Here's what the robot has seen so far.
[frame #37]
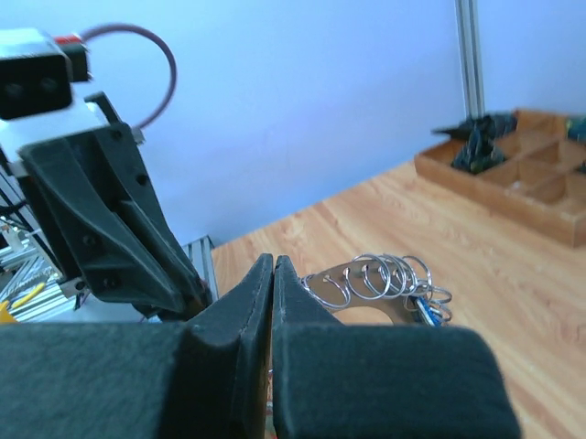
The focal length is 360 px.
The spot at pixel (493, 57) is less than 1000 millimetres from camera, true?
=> Yes.
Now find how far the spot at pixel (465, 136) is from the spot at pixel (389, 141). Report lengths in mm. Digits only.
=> 209
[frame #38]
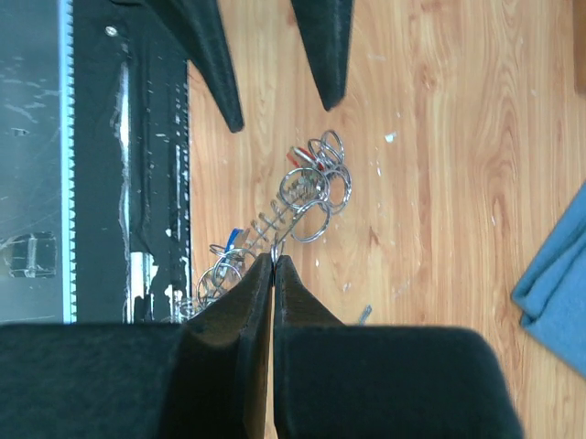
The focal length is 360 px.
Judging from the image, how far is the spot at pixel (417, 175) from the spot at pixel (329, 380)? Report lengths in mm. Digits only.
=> 412
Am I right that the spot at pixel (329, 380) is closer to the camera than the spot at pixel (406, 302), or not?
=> Yes.
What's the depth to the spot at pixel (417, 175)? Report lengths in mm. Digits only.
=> 411
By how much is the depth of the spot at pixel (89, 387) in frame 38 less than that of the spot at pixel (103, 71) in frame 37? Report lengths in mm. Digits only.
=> 626
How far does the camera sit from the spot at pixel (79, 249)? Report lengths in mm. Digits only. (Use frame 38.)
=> 368
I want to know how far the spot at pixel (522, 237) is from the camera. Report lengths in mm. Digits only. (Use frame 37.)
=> 502
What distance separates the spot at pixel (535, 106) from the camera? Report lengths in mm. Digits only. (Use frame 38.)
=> 428
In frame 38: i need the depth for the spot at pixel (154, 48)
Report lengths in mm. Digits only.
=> 379
